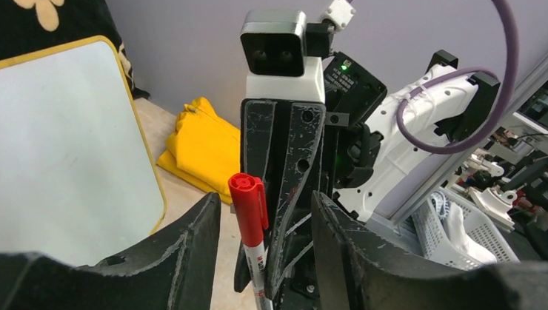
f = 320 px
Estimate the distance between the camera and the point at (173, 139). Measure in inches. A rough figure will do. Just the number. 25
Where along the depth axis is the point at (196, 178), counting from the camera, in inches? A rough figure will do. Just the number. 25
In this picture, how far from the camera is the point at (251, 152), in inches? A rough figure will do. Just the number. 9
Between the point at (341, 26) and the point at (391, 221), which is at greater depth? point at (391, 221)
